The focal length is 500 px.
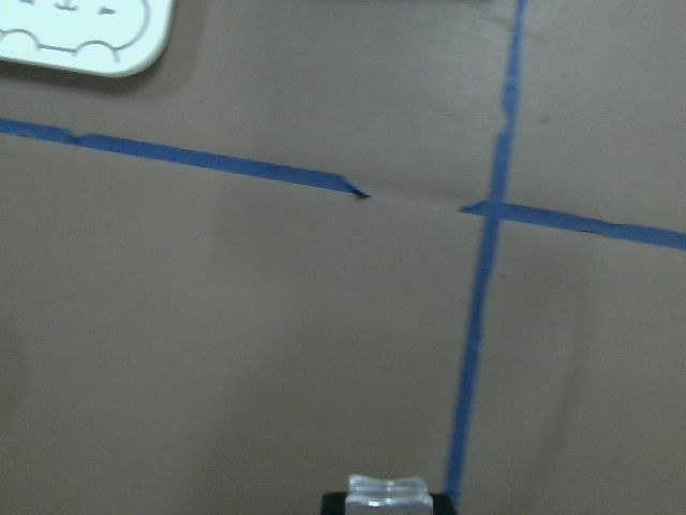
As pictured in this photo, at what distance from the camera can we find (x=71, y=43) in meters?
0.32

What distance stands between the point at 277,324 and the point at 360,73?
161 millimetres

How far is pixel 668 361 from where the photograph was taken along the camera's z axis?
0.28m

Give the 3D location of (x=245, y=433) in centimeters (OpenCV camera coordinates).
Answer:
(-5.8, 10.6, 29.5)

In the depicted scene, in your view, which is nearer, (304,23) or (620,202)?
(620,202)

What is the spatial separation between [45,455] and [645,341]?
1.190 ft

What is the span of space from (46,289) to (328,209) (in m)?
0.18

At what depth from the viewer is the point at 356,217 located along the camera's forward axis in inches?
11.71

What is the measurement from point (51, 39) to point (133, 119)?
7.8 centimetres

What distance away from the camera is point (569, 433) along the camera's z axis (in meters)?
0.28

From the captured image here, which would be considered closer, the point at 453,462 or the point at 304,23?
the point at 453,462

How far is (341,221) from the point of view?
29.8 cm

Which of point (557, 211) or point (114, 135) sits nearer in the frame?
point (557, 211)

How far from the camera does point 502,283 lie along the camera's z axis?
0.946 ft

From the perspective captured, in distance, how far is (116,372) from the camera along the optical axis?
303mm

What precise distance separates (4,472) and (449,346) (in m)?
0.28

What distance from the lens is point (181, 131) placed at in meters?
0.31

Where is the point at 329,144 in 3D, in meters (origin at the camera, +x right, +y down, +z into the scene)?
(-0.009, -0.068, 0.301)

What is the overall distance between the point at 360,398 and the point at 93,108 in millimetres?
246

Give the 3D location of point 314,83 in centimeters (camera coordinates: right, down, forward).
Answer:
(-1.8, -10.6, 30.5)

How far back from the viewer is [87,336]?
0.31 metres
